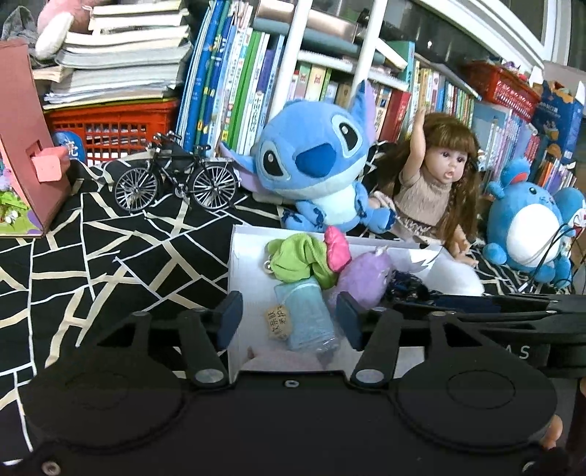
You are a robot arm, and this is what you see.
To grasp the tag at 278,322, what opening width is needed? In m, please. -> 0.019
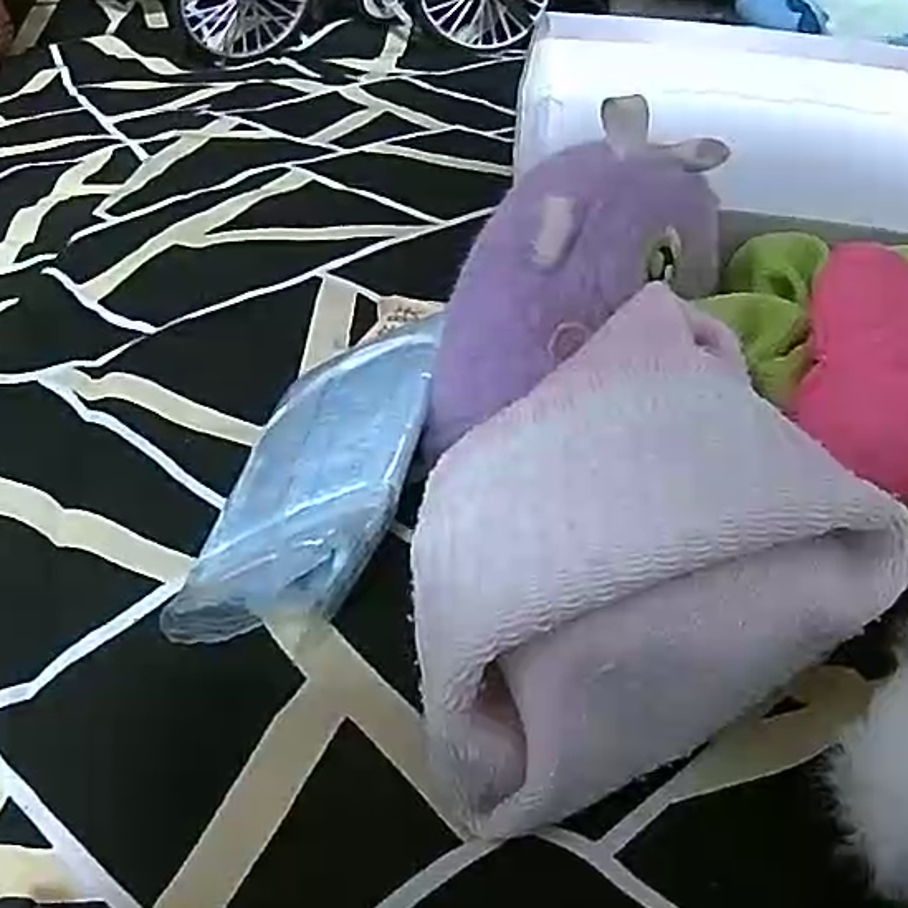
To grasp the lilac sock at 642,569, what opening width is needed? In m, please. -> 0.064
